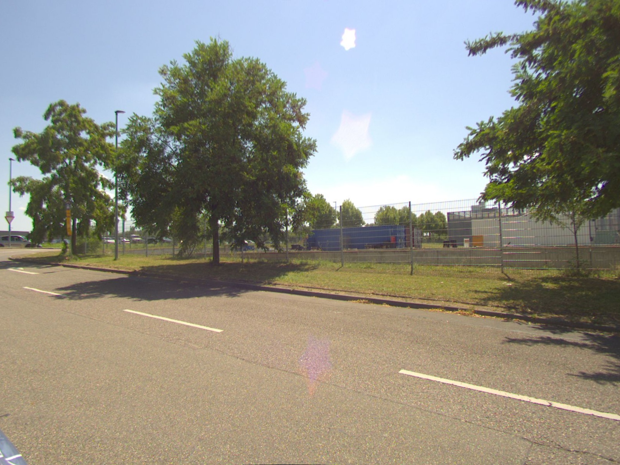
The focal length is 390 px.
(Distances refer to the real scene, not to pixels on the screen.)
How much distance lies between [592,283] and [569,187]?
8.08ft

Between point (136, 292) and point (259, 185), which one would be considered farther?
point (259, 185)

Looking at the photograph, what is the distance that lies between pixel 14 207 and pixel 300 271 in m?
34.9

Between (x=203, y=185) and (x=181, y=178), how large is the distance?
2.10m

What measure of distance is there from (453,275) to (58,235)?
2080cm

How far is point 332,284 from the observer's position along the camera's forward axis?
390 inches

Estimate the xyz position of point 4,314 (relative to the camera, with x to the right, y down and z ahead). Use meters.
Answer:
(-6.03, 1.56, 7.30)

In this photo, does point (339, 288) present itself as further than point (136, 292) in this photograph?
No

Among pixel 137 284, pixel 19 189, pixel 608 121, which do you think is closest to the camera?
pixel 608 121

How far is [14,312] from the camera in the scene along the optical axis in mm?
7490

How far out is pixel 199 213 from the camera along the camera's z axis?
1360 centimetres

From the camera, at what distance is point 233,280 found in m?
11.4

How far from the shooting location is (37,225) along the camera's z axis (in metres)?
20.7

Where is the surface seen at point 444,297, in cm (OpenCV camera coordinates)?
(271, 127, 799)

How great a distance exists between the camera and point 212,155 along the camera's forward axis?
1241 cm

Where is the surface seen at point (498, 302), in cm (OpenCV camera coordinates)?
(348, 127, 738)

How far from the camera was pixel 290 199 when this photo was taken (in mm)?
14682

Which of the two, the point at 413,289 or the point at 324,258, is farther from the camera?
the point at 324,258

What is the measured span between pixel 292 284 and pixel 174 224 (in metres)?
7.59

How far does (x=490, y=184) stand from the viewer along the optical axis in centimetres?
802

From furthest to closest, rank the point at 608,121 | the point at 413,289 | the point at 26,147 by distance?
the point at 26,147 > the point at 413,289 > the point at 608,121

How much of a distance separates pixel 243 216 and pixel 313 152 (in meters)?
4.74

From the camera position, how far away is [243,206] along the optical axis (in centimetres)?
1403
